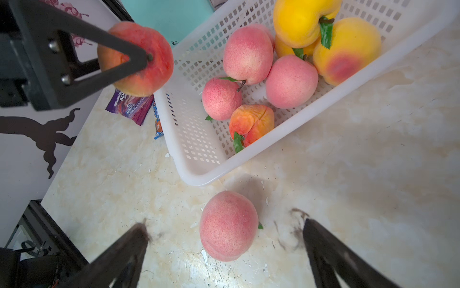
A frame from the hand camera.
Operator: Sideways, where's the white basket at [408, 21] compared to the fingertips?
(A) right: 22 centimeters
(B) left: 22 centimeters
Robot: A
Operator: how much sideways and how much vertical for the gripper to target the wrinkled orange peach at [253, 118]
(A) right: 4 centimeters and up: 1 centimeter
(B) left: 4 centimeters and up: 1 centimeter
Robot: A
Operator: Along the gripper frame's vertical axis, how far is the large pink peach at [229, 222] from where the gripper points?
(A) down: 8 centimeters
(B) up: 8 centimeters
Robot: A
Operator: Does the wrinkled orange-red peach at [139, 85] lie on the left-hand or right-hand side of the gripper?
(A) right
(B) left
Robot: B
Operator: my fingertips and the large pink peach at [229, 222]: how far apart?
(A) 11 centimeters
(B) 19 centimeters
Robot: A
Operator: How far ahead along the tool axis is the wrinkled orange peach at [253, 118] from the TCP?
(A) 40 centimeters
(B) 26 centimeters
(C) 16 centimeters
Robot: C
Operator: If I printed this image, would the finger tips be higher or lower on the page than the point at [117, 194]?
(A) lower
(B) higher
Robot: A
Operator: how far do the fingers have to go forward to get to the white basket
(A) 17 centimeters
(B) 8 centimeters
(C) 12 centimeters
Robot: A
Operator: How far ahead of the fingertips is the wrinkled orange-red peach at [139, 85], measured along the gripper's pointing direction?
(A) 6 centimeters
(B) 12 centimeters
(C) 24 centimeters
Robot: B
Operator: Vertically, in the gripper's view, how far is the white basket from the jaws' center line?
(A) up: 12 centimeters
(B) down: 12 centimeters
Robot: A
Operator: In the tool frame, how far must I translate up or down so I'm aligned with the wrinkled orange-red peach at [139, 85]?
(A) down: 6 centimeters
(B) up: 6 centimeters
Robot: B
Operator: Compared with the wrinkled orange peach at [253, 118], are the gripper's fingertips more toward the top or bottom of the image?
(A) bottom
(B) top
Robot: A
